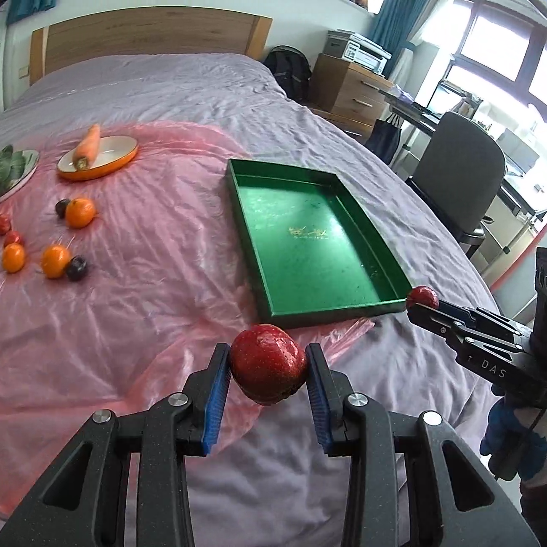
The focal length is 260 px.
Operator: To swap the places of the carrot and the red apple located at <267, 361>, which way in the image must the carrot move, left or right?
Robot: Right.
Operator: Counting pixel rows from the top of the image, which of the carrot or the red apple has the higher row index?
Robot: The red apple.
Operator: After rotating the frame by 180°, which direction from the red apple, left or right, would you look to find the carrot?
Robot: Right.
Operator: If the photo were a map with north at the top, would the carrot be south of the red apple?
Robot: No.
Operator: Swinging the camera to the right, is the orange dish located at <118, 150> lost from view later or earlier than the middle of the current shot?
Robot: Earlier.
